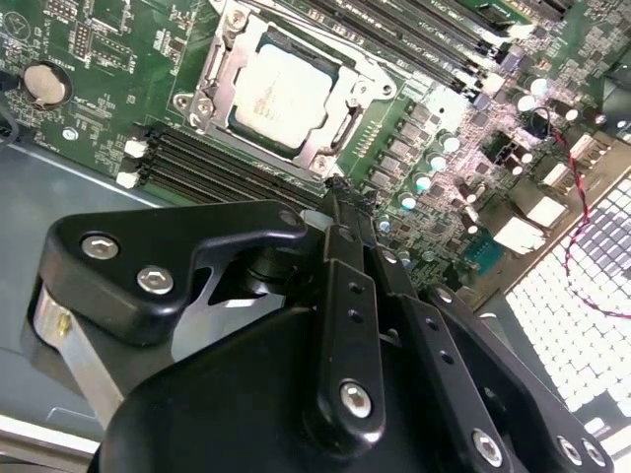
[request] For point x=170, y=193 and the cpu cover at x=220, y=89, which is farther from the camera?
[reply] point x=170, y=193
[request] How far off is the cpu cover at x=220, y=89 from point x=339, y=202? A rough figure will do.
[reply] about 99 mm
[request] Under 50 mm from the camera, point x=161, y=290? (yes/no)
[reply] no
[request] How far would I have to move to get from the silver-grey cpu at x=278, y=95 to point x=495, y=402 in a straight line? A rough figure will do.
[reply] about 165 mm
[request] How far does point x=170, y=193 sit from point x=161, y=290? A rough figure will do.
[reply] about 180 mm
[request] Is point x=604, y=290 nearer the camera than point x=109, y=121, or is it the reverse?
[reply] point x=604, y=290
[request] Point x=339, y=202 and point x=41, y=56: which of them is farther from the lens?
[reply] point x=41, y=56
